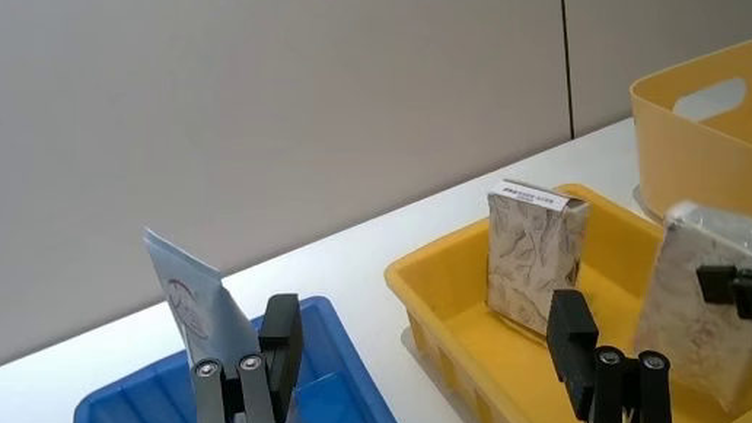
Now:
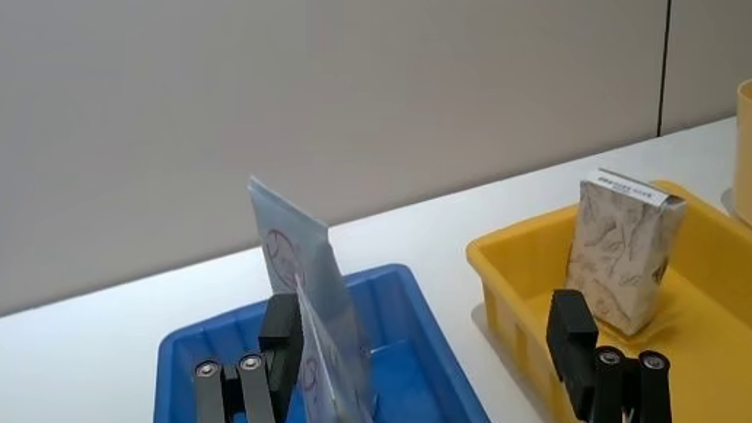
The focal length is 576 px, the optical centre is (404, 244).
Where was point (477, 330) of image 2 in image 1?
[407, 353]
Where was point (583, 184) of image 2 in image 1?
[491, 197]
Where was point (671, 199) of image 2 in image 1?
[571, 202]
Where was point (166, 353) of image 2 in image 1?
[82, 418]
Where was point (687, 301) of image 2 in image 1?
[606, 298]
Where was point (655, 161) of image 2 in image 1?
[570, 164]
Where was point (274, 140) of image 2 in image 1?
[185, 184]
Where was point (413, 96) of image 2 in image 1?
[323, 126]
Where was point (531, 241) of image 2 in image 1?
[448, 258]
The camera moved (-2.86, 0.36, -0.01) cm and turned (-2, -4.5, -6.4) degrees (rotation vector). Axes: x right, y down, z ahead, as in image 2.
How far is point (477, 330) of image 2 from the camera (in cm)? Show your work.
In image 1: (407, 353)
Lens distortion: small
Corrected for the turn = (407, 353) rotated by (2, 4.5, 6.4) degrees = (441, 335)
Parallax in x = 441 - 477 = -36 px
Pixels from centre = 441 - 404 = 37 px
Depth = (focal length * move right - pixels from centre * move ahead) / parallax = (576 * (-2.86) - 37 * (-0.01)) / (-36) = (-1647.36 - (-0.37)) / (-36) = -1646.99 / (-36) = 45.7 cm
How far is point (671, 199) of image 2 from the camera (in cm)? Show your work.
In image 1: (571, 202)
Lens distortion: small
Corrected for the turn = (571, 202) rotated by (2, 4.5, 6.4) degrees = (627, 202)
Parallax in x = 627 - 671 = -44 px
Pixels from centre = 627 - 404 = 223 px
Depth = (focal length * move right - pixels from centre * move ahead) / parallax = (576 * (-2.86) - 223 * (-0.01)) / (-44) = (-1647.36 - (-2.23)) / (-44) = -1645.13 / (-44) = 37.4 cm
